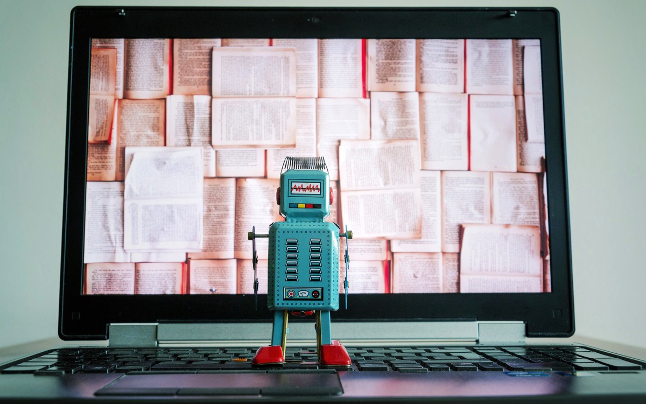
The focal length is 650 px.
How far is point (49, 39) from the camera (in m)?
0.56
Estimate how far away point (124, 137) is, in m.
0.47
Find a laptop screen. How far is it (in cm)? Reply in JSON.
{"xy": [340, 104], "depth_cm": 47.9}
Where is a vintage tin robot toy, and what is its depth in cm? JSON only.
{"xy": [303, 259], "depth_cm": 38.2}
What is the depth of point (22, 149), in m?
0.55
